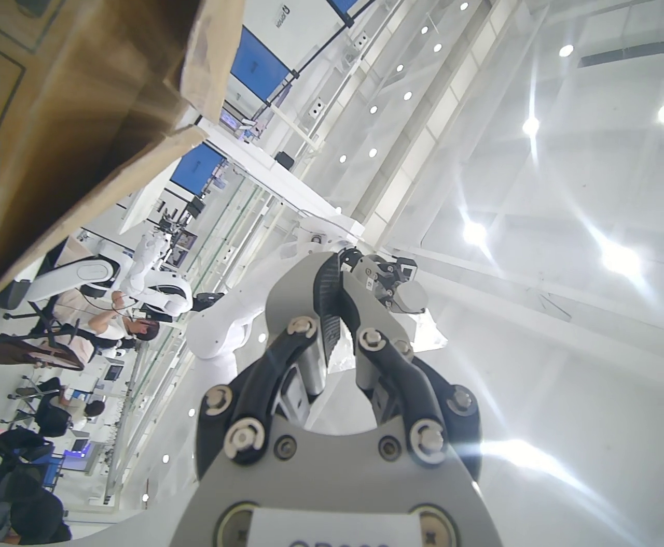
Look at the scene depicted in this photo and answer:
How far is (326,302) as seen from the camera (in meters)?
0.109

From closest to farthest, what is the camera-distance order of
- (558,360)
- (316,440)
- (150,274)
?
(316,440) < (150,274) < (558,360)

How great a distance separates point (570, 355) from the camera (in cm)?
363.7

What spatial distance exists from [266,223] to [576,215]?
23.957 feet

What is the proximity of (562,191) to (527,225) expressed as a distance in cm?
75.5

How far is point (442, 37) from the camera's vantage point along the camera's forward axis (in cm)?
568.2

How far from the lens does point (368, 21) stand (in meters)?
5.302

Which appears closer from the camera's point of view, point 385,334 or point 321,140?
point 385,334

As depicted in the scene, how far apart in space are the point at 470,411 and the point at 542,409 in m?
5.312

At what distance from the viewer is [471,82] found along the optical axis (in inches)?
231.67

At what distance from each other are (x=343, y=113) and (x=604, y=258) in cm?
656.6

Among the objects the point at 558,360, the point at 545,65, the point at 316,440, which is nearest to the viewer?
the point at 316,440

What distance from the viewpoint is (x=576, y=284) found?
3702 mm

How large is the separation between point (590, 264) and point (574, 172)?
5.299 feet

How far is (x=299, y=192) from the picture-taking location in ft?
21.540

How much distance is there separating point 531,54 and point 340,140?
15.668 ft

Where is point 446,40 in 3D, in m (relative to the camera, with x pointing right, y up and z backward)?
(2.579, 5.654, -5.593)

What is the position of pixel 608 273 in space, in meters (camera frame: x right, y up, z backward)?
(4.014, -0.003, -3.402)

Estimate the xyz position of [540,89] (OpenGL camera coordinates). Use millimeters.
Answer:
(4080, 3756, -4619)

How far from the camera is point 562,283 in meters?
3.853

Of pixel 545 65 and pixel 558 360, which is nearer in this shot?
pixel 558 360

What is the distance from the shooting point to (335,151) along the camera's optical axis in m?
7.099

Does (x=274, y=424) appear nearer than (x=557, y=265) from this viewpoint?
Yes
